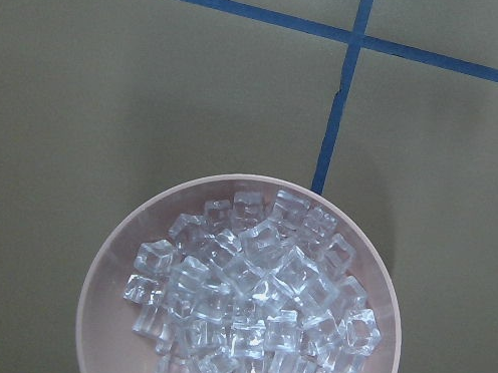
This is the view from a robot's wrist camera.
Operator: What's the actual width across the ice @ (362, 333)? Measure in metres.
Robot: 0.023 m or so.
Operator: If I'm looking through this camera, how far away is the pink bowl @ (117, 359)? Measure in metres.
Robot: I'd say 0.321 m.
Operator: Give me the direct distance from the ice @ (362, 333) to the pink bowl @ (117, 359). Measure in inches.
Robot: Looks like 6.7 in.
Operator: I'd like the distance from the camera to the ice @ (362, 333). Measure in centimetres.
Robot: Estimated at 32.8 cm.
